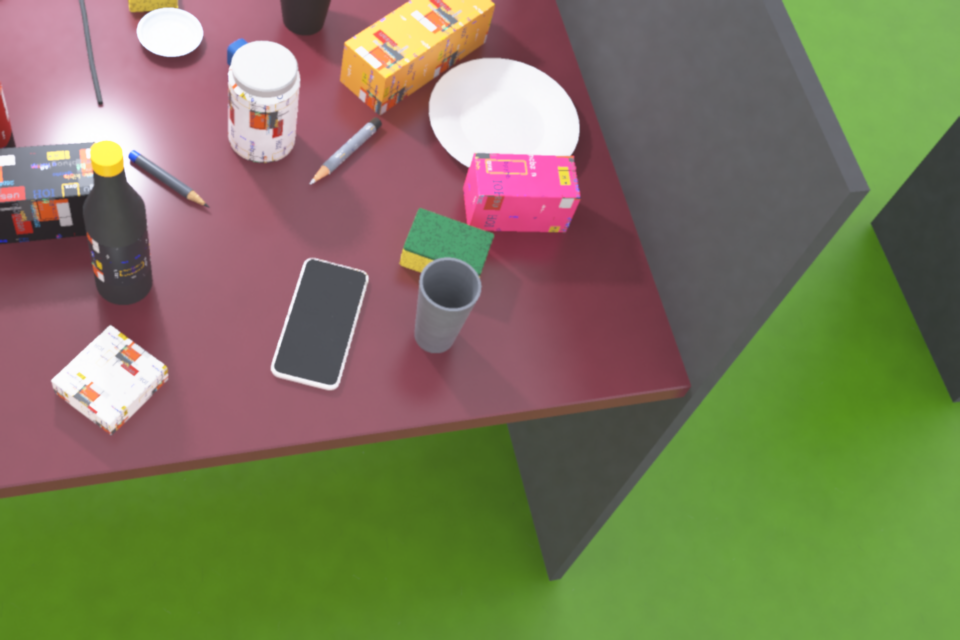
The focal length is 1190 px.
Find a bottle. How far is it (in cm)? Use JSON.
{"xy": [116, 229], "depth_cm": 116.3}
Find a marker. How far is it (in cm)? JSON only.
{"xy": [348, 148], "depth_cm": 142.6}
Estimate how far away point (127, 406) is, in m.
1.20
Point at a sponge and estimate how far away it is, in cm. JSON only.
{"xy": [444, 242], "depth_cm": 135.4}
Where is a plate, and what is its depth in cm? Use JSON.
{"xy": [502, 111], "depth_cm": 151.2}
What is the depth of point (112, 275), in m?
1.23
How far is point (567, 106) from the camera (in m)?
1.52
